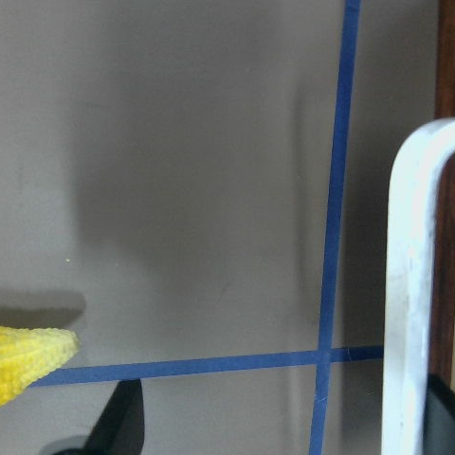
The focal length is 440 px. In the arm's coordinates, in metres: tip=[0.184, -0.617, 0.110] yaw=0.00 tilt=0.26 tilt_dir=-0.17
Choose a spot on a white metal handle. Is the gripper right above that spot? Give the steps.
White metal handle: at (423, 155)
Going straight down, the gripper lands at: (212, 295)
Offset right in the image ~ 0.046 m
Offset up in the image ~ 0.082 m
Image right, in the arm's axes = (cos(yaw), sin(yaw)) = (cos(0.00), sin(0.00)) = (1.000, 0.000)
Image up, in the arm's axes = (-sin(yaw), cos(yaw)) = (0.000, 1.000)
Move = offset right * image right + offset up * image up = 0.046 * (1.000, 0.000) + 0.082 * (0.000, 1.000) = (0.046, 0.082) m
Goal = tip + move = (0.184, -0.617) + (0.046, 0.082) = (0.230, -0.535) m
Length of the move = sqrt(0.046**2 + 0.082**2) = 0.094 m
Lined up (within 0.02 m)? 0.094 >= 0.02, so no
